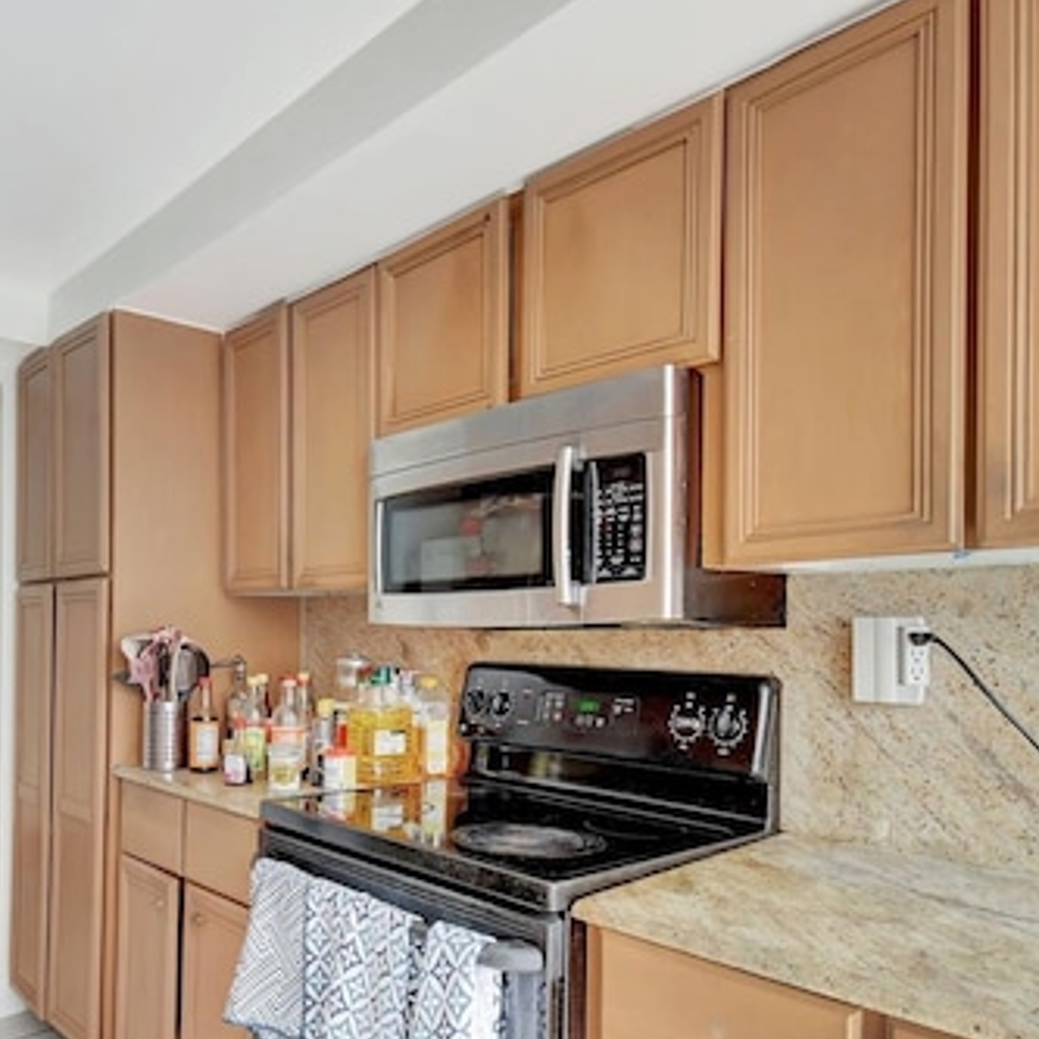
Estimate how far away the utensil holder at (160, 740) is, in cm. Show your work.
Edges: (162, 698), (162, 774)
Real span ~ 20.1 cm
Span in pixels = 774 - 698 = 76 px
Focal length ~ 920 px
Depth = focal length * real span / span in pixels = 920 * 20.1 / 76 = 243.3 cm
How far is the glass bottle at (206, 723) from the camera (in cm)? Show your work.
Edges: (205, 676), (203, 773)
Real span ~ 25.4 cm
Span in pixels = sqrt((205 - 203)**2 + (773 - 676)**2) = 97 px
Depth = focal length * real span / span in pixels = 920 * 25.4 / 97 = 240.9 cm
